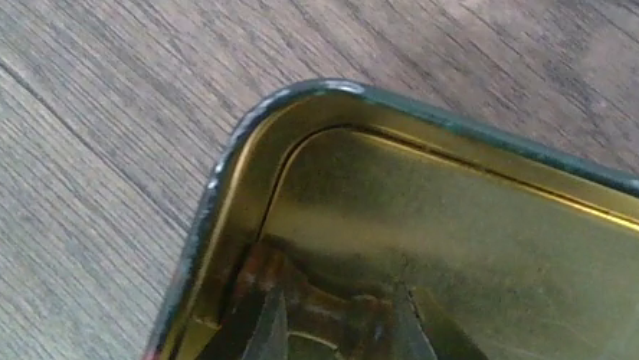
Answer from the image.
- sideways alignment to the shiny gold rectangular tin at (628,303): 6 centimetres right
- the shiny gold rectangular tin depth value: 11 centimetres
